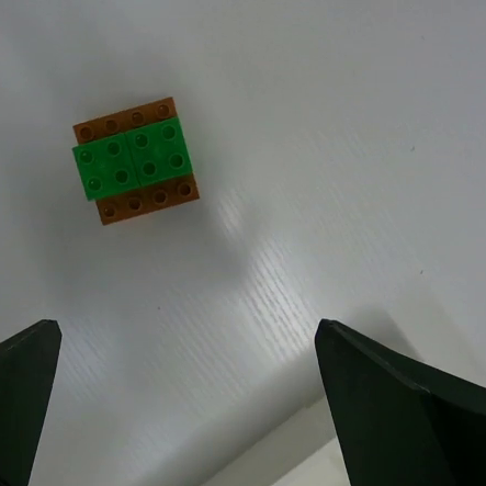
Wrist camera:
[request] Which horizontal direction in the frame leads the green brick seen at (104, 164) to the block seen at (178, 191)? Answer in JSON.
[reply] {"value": "right"}
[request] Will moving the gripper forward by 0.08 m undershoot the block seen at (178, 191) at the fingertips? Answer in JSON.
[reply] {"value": true}
